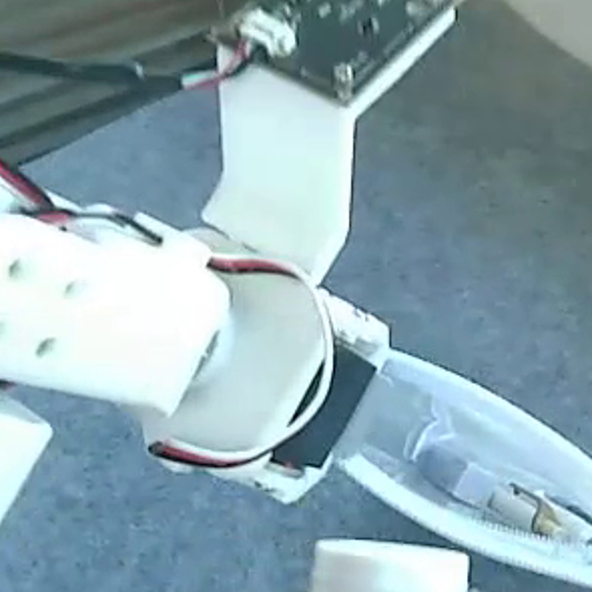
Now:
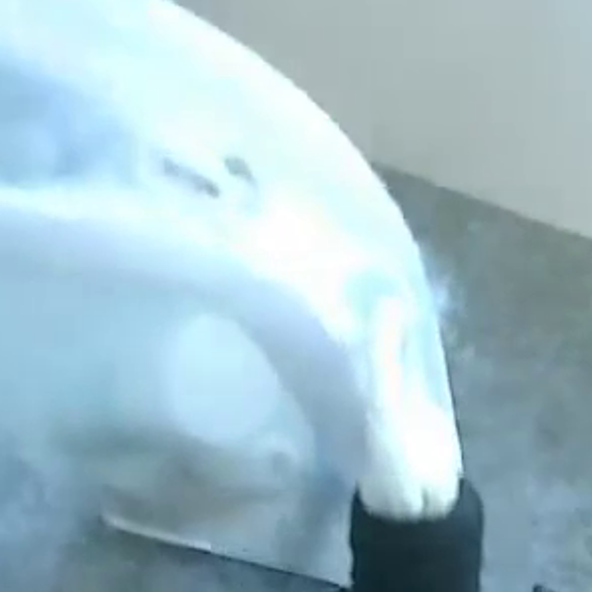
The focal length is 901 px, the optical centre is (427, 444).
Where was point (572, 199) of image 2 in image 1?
out of view
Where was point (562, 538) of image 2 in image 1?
out of view
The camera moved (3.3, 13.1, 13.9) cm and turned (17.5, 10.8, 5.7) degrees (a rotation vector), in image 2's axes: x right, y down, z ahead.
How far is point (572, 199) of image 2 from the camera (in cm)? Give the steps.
In image 1: out of view, so can't triangulate
Depth ≈ 50.7 cm
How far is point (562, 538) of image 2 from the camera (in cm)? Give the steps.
In image 1: out of view, so can't triangulate
Depth ≈ 30.1 cm
